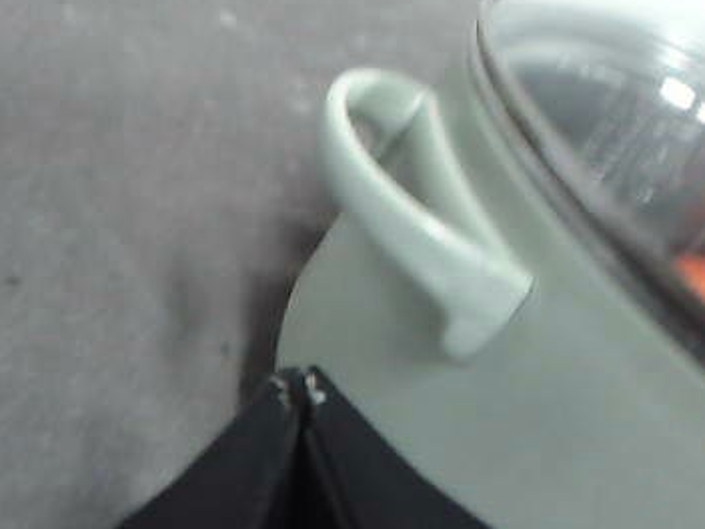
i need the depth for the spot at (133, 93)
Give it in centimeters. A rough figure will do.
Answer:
The depth is 40 centimeters.
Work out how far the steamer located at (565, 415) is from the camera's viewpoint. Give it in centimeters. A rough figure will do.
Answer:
Roughly 18 centimeters.
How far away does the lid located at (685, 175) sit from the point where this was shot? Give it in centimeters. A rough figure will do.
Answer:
Estimated at 34 centimeters.
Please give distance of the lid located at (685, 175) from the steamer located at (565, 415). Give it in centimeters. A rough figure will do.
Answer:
They're about 19 centimeters apart.
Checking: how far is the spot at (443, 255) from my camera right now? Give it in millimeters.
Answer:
Looks like 182 millimeters.
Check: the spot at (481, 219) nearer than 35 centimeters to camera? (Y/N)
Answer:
Y.
